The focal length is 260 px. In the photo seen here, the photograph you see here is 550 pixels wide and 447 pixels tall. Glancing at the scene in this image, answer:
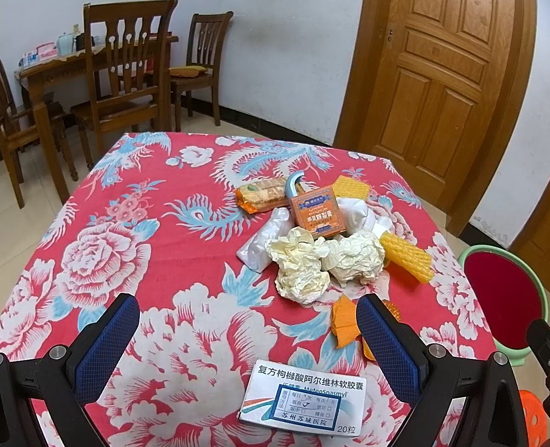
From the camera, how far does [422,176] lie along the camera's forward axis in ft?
4.889

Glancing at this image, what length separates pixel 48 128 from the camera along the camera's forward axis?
0.759 m

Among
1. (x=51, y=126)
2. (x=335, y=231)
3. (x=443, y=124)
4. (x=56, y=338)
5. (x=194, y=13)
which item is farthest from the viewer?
(x=194, y=13)

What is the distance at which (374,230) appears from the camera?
0.297m

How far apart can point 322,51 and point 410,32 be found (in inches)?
23.03

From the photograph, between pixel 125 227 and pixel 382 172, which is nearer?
pixel 125 227

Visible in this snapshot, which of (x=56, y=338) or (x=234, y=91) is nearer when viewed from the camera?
(x=56, y=338)

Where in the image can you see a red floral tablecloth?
[155, 252]

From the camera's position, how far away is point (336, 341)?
0.694 feet

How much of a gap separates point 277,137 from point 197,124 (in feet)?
2.116

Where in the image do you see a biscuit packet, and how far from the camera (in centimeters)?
[260,195], 32.0 centimeters

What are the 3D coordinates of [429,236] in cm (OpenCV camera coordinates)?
(24.1, 2.1, 35.1)

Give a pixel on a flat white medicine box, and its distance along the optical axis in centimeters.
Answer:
[304, 397], 15.4 centimeters

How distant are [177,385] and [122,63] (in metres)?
1.143

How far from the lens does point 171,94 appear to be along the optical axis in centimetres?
144.9

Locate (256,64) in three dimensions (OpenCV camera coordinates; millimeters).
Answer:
(-105, -1107, 1568)

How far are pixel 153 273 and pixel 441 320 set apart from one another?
319 millimetres

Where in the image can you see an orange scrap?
(346, 322)

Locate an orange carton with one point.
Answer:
(317, 213)

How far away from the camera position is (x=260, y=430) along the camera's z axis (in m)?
0.146

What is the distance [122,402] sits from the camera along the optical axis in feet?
0.446

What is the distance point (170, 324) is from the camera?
0.198 m
